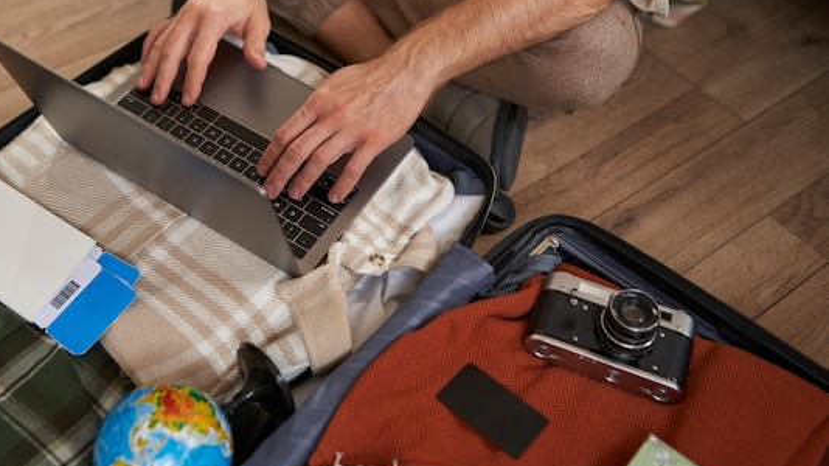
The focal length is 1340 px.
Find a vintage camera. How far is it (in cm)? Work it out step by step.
Pixel: (612, 336)
Opposite edges: (536, 306), (688, 364)
Apparent size = √((688 - 536)² + (364 - 306)²) = 163 px
Actual size ≈ 13.1 cm
Distance = focal length · actual size / apparent size = 1340 · 13.1 / 163 = 107.7 cm
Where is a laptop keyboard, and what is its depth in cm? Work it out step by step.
Pixel: (239, 162)
Opposite edges: (134, 90), (326, 224)
Apparent size = √((326 - 134)² + (224 - 90)²) = 234 px
Actual size ≈ 21.6 cm
Distance = focal length · actual size / apparent size = 1340 · 21.6 / 234 = 123.7 cm
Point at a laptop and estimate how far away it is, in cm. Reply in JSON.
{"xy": [205, 151], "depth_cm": 123.2}
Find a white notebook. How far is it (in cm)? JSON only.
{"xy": [36, 264], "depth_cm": 116.9}
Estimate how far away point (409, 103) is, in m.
1.196
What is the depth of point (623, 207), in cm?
142.5
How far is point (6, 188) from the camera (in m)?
1.209
